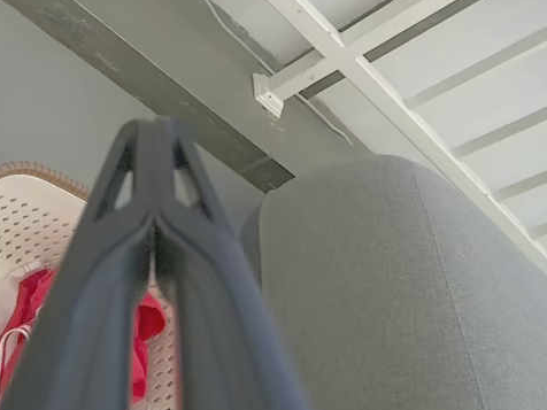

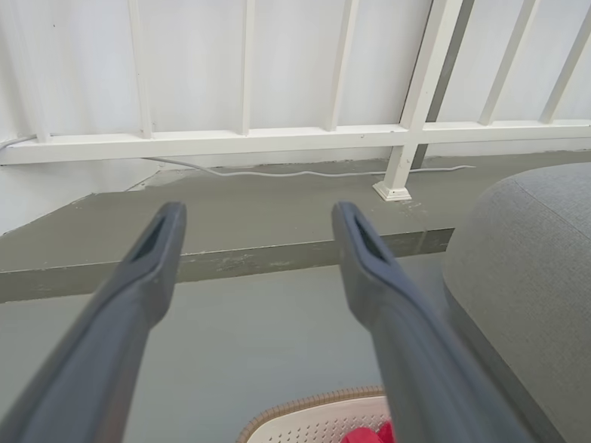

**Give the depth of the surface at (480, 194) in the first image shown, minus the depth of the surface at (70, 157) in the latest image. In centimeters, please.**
69.7 cm

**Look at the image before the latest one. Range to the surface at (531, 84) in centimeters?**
~120.4 cm

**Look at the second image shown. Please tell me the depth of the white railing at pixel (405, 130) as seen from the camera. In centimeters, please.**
~85.5 cm

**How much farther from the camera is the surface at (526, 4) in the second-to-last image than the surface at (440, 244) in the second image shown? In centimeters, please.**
27.2 cm

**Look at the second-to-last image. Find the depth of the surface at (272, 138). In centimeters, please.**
~104.4 cm

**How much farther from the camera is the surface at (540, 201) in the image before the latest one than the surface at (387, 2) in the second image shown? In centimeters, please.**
52.3 cm

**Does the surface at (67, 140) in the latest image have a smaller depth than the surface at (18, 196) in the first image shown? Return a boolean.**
false

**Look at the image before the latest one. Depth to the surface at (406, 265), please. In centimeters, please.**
~67.0 cm

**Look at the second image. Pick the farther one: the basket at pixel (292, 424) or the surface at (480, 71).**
the surface at (480, 71)

